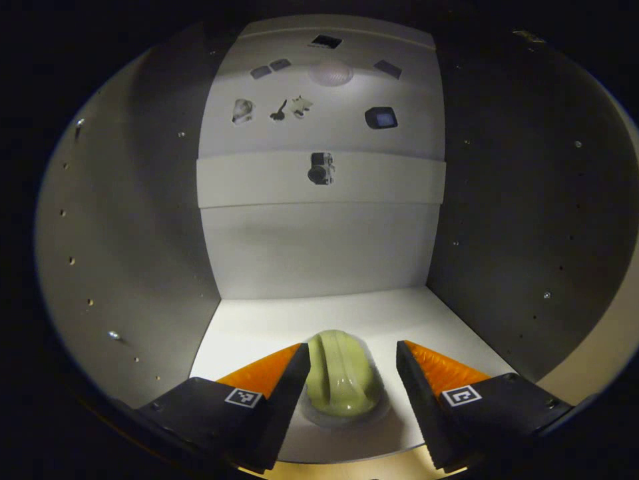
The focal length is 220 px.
**Question:** Would you say the point at (283, 143) lies more than 0.13 m from where the camera is? Write 1 for yes and 0 for no.
**Answer:** 1

**Question:** Would you say the back panel at (319, 247) lies more than 0.21 m from where the camera is? Write 1 for yes and 0 for no.
**Answer:** 1

**Question:** Would you say the point at (353, 371) lies more than 0.29 m from where the camera is? Write 1 for yes and 0 for no.
**Answer:** 0

**Question:** Would you say the point at (440, 345) lies more than 0.09 m from where the camera is? Write 1 for yes and 0 for no.
**Answer:** 1

